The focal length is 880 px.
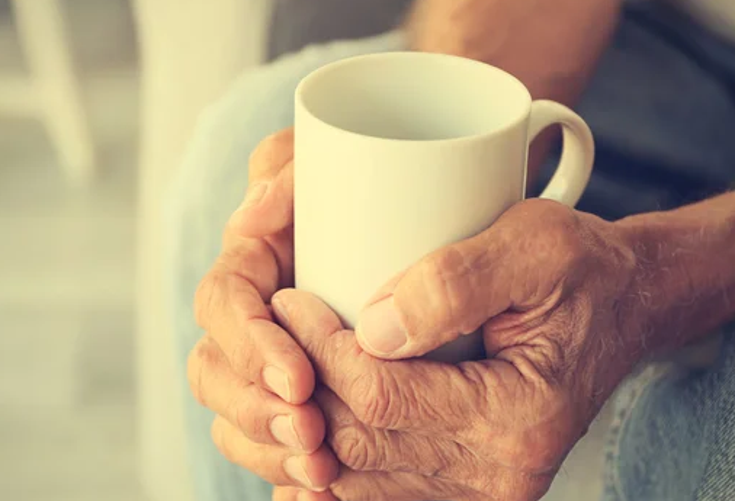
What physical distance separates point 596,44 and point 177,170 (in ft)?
1.14

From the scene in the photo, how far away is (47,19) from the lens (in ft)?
5.25

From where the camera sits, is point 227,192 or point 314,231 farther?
point 227,192

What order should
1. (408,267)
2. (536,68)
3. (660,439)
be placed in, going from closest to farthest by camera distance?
(408,267) < (660,439) < (536,68)

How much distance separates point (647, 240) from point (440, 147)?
193mm

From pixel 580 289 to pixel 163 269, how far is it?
413 millimetres

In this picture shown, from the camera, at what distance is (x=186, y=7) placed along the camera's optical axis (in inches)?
29.6

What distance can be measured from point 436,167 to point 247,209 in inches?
5.9

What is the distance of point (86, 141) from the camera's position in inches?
66.3

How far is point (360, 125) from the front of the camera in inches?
17.9

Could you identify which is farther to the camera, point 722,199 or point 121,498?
point 121,498

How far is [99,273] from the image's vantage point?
1.39 metres

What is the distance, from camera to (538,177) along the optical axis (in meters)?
0.61

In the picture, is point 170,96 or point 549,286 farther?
point 170,96

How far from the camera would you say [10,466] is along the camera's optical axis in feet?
3.39

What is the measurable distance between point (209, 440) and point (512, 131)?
339 millimetres

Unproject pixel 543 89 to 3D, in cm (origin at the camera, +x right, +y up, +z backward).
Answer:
(12, 11, -63)

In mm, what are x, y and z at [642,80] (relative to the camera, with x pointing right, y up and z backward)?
(199, 123, -645)

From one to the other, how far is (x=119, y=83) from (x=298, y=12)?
1.33 meters

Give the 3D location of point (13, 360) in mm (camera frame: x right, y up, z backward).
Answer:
(-480, -150, -1187)

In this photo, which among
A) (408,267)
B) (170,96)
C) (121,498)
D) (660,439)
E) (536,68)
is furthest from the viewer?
(121,498)

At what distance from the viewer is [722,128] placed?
62cm

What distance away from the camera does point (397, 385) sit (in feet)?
1.39
